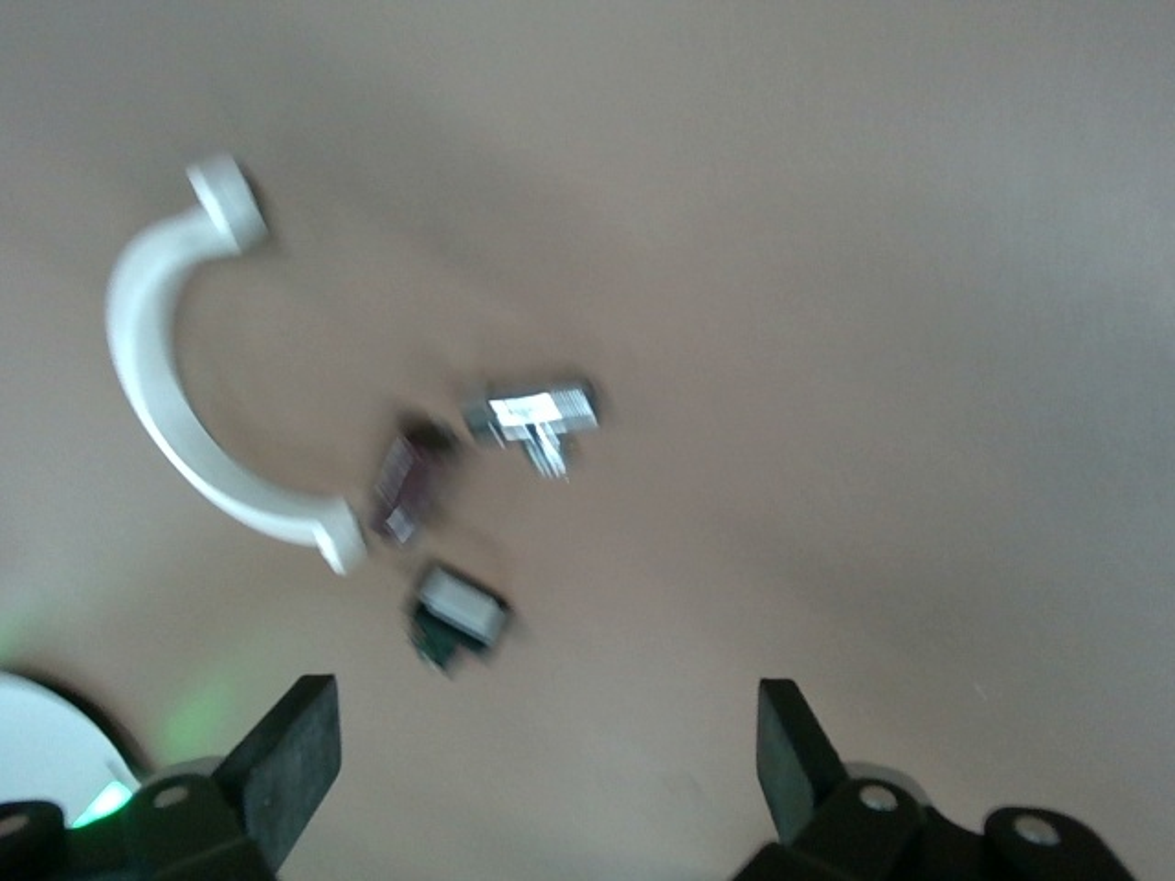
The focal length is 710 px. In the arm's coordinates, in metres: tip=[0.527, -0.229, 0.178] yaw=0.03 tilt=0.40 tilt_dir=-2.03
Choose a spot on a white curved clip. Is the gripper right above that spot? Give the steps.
White curved clip: pixel (147, 356)
Going straight down, the gripper lands at: (646, 413)
Gap right in the picture ≈ -0.249 m
Gap up in the picture ≈ 0.022 m
Picture right, in the arm's axes = (cos(yaw), sin(yaw)) = (cos(0.03), sin(0.03)) = (1.000, 0.030)
Picture up, in the arm's axes = (-sin(yaw), cos(yaw)) = (-0.030, 1.000)
Move = gap right × picture right + gap up × picture up = -0.249 × (1.000, 0.030) + 0.022 × (-0.030, 1.000) = (-0.250, 0.015) m
Goal = tip + move = (0.527, -0.229) + (-0.250, 0.015) = (0.277, -0.214) m
Length of the move = √((-0.250)² + 0.015²) = 0.250 m
Lined up (within 0.02 m)? 0.250 ≥ 0.02, so no
